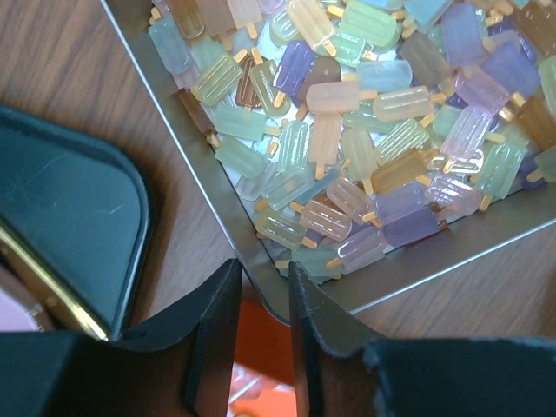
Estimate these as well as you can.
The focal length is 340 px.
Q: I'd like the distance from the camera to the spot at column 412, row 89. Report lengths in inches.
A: 6.7 inches
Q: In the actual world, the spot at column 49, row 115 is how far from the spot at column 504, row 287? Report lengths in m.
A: 0.275 metres
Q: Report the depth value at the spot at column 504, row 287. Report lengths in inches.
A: 7.0 inches
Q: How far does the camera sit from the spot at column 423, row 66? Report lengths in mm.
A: 169 millimetres
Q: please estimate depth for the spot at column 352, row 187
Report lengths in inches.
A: 7.3 inches
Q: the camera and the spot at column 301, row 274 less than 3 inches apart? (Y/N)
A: N
